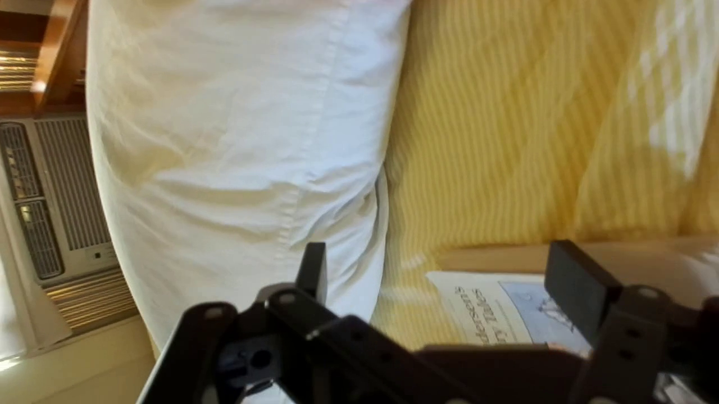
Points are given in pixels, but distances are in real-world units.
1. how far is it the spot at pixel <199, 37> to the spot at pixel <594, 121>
As the crow flies, the spot at pixel <199, 37> to the spot at pixel <594, 121> is 274 mm.
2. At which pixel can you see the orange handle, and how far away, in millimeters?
No orange handle in view, so I can't say.
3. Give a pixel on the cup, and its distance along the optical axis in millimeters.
I can't find the cup in this picture.
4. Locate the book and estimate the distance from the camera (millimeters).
<483, 305>, 331 mm
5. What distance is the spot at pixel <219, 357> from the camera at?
Along the camera's viewing axis, the spot at pixel <219, 357> is 94 mm out.
